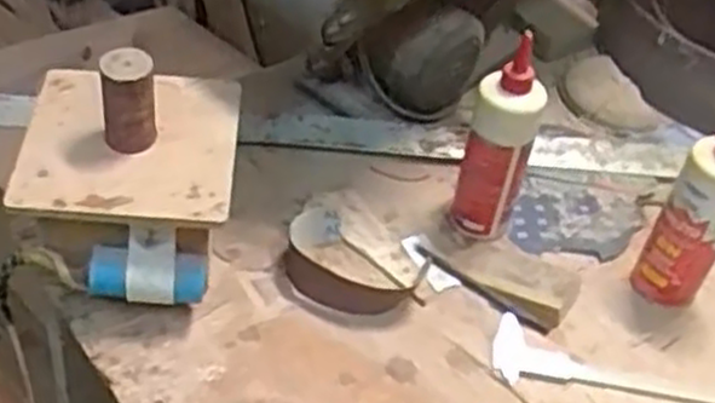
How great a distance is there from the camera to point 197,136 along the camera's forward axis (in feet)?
2.854

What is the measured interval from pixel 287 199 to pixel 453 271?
201 millimetres

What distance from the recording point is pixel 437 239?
40.24 inches

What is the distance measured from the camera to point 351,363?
88.1 cm

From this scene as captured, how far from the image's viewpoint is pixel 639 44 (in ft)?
3.867

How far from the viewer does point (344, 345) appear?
0.894m

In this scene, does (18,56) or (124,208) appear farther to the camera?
(18,56)

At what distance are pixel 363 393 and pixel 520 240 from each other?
279 mm

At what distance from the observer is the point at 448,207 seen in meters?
1.054

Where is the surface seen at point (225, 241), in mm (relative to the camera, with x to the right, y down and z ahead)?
(-140, 42, 962)

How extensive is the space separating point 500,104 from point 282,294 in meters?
0.286

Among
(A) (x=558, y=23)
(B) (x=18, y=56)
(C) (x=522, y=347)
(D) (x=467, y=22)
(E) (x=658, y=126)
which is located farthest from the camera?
(B) (x=18, y=56)

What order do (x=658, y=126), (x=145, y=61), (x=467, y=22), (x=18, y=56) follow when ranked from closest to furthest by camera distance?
(x=145, y=61), (x=467, y=22), (x=658, y=126), (x=18, y=56)

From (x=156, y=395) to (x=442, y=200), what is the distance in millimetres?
406

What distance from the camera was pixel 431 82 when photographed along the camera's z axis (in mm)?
1103

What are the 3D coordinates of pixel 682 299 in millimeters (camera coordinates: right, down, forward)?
(333, 100, 970)

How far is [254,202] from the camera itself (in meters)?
1.006

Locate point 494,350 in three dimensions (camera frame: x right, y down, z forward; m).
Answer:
(0.133, 0.146, 0.914)

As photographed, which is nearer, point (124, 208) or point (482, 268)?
point (124, 208)

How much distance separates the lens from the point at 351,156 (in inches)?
42.93

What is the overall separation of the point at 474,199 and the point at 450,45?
0.644 feet

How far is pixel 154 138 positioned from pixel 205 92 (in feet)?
0.254

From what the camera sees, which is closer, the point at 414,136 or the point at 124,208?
the point at 124,208
